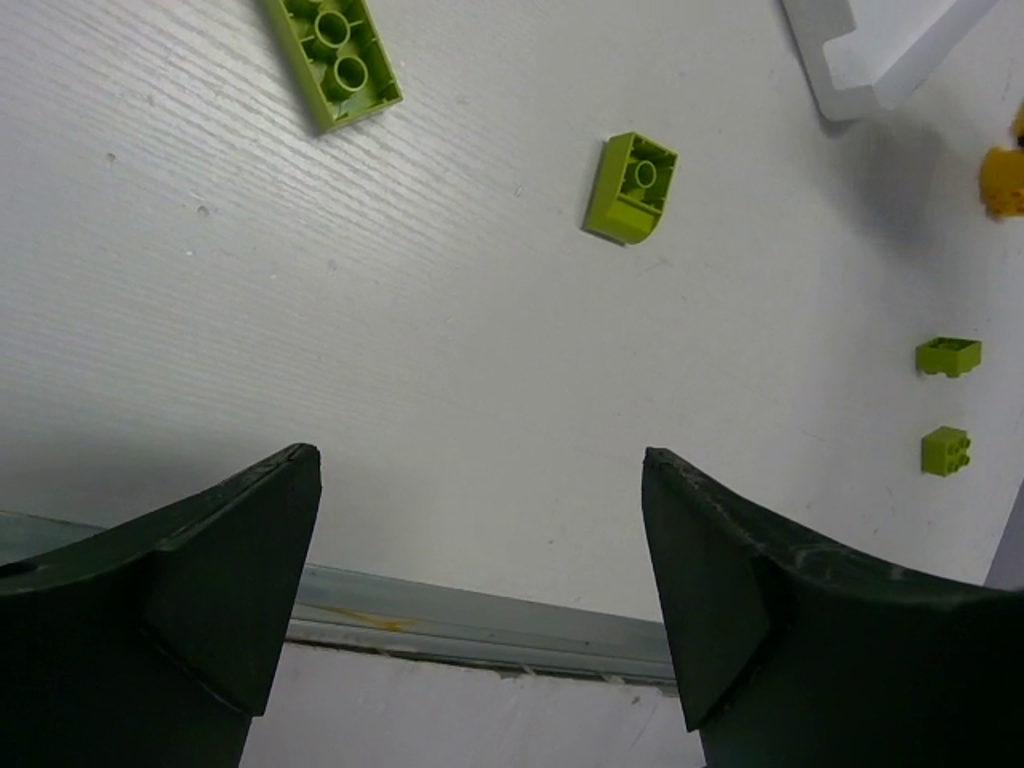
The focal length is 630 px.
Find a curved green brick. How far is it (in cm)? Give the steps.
Location: (944, 447)
Endpoints: (946, 426), (946, 476)
Size in the image = 476 - 426 = 50 px
Real size ≈ 4.3 cm
Depth = focal length * real size / size in the image = 630 * 4.3 / 50 = 54.2 cm
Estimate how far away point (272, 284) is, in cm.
26.2
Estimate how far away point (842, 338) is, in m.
0.449
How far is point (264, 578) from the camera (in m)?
0.116
